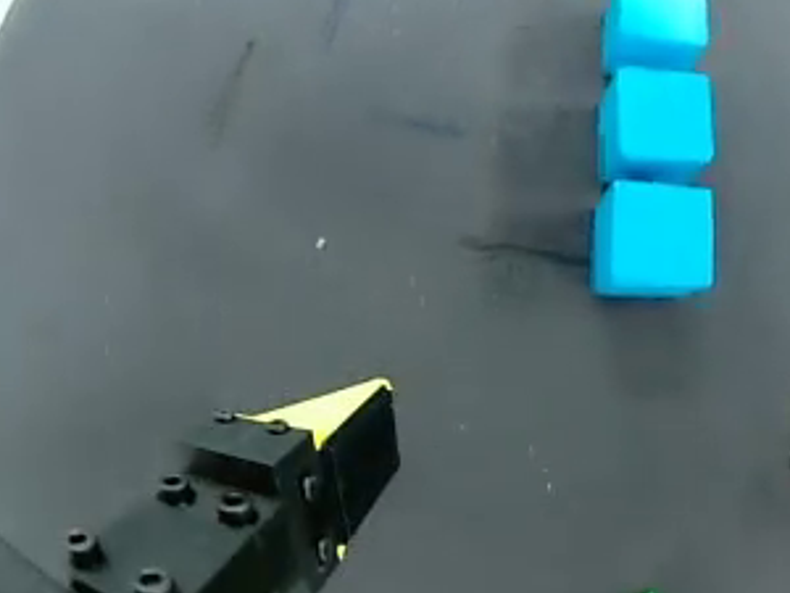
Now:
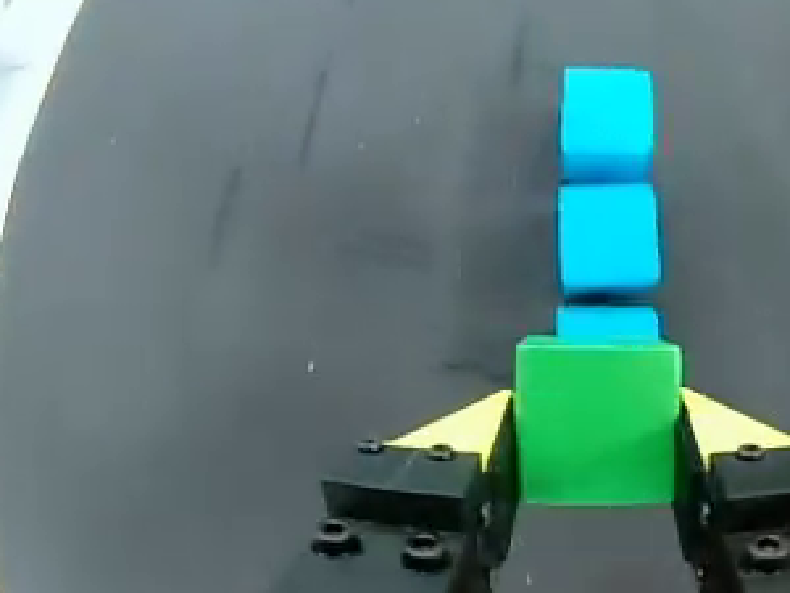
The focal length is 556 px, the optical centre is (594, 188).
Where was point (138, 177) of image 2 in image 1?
[138, 52]
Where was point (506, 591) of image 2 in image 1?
[520, 506]
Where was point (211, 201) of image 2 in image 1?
[221, 76]
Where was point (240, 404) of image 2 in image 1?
[232, 292]
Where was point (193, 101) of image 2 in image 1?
out of view
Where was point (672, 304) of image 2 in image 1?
hidden
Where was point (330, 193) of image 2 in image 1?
[356, 72]
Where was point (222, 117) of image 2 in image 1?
out of view
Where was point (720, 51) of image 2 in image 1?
out of view
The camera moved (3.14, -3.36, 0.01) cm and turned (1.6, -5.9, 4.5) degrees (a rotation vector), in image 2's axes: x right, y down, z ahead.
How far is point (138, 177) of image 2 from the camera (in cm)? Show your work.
Same point in image 1: (138, 52)
Lens distortion: too large to triangulate
Estimated depth ~ 19.5 cm
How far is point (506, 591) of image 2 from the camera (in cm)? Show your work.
Same point in image 1: (520, 506)
Lens distortion: too large to triangulate
Estimated depth ~ 15.7 cm
